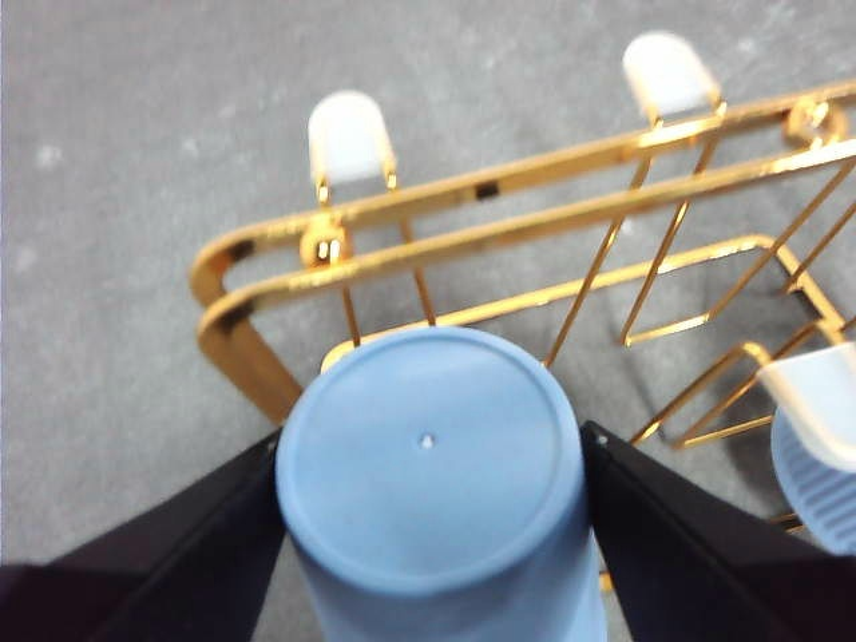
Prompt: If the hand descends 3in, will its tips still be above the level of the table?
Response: yep

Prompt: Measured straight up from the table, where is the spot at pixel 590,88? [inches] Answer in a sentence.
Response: Its height is 0.0in.

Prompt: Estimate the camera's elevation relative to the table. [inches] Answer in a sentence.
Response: It's 10.3in up.

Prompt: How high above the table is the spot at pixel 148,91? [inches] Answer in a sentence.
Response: It's 0.0in up.

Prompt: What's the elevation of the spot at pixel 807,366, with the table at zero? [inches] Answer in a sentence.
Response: It's 5.7in up.

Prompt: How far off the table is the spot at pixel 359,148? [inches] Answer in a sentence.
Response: Its height is 6.1in.

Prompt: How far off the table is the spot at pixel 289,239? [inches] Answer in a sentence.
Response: It's 6.8in up.

